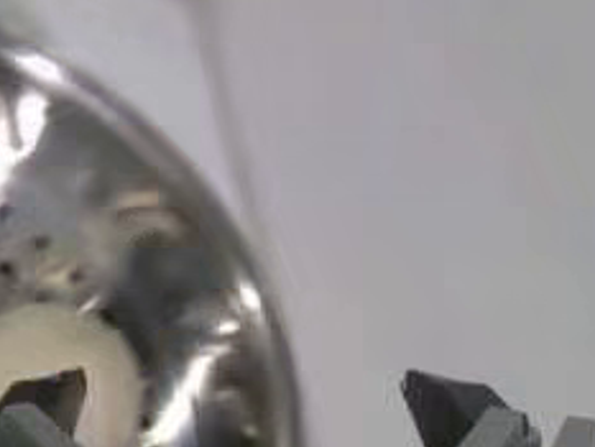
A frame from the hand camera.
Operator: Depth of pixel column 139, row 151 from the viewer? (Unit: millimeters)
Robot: approximately 357 millimeters
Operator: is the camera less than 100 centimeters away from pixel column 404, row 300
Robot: yes
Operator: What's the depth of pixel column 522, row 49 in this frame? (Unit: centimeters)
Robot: approximately 51 centimeters
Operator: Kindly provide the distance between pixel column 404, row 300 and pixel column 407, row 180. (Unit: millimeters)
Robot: approximately 81 millimeters
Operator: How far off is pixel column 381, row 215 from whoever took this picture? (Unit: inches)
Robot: approximately 23 inches
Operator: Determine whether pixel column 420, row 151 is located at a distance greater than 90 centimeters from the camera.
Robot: no
